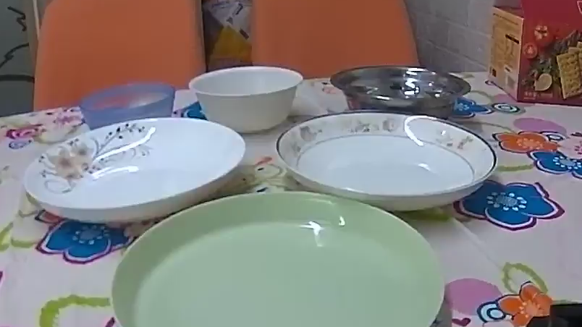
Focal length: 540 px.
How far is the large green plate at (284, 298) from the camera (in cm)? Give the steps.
Actual size: about 17.4 cm
Opposite edges: (112, 298), (442, 298)
Size in the image = 442 - 112 = 330 px
Distance from the camera = focal length * actual size / size in the image = 540 * 17.4 / 330 = 28.5 cm
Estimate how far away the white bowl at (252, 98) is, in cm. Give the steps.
Actual size: about 9.2 cm
Opposite edges: (197, 99), (294, 99)
Size in the image = 294 - 197 = 97 px
Distance from the camera = focal length * actual size / size in the image = 540 * 9.2 / 97 = 51.2 cm
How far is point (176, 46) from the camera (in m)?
1.00
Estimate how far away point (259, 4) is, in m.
1.05
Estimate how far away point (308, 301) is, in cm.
29.6
